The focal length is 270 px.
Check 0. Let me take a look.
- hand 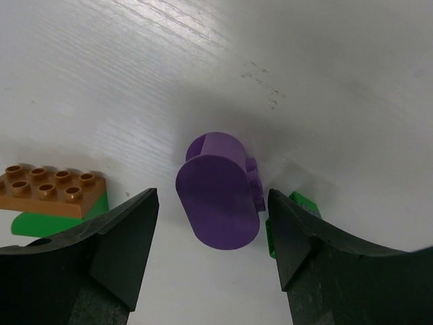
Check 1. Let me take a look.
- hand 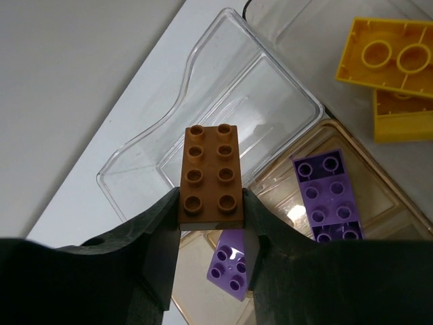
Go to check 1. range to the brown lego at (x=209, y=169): 6 in.
